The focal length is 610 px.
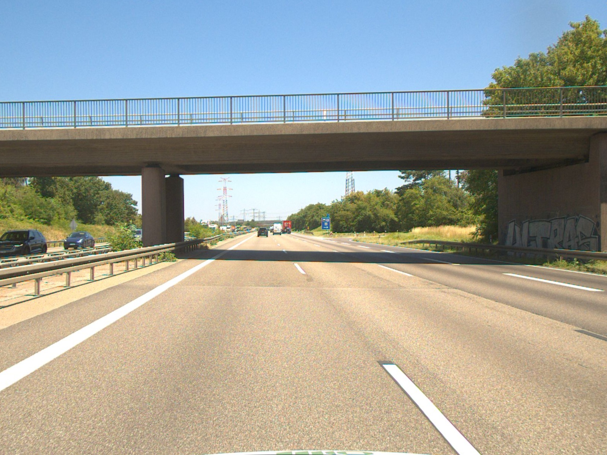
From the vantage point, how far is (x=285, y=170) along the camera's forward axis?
37857 mm

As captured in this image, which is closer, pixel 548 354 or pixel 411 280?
pixel 548 354

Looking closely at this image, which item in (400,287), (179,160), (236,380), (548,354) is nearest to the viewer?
(236,380)

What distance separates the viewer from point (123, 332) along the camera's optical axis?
8812mm

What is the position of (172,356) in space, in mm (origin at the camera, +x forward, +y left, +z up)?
(7287, 1570, -1464)

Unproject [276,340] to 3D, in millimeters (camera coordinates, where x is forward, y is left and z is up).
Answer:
(8390, 368, -1472)

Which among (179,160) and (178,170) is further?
(178,170)

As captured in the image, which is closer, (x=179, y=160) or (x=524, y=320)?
(x=524, y=320)

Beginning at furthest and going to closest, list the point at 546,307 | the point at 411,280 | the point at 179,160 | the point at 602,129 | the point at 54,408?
the point at 179,160 > the point at 602,129 > the point at 411,280 > the point at 546,307 > the point at 54,408

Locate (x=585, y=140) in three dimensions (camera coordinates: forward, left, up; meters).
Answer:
(29.36, -13.41, 3.97)

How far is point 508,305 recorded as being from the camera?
523 inches

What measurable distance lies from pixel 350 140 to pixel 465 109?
5530 mm

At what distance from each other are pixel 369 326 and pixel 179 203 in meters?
30.0

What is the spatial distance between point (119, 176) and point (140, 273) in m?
21.8

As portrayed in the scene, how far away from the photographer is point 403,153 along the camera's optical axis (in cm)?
2994

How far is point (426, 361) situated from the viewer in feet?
24.0

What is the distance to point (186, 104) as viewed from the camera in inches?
1126

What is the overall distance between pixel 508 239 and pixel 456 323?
30177mm

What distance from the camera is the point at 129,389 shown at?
5.74 meters

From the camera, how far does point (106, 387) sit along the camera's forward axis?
5767 millimetres

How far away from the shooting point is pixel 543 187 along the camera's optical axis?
34014mm

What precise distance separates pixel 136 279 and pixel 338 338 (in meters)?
11.0

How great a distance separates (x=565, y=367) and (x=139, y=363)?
4.89 meters
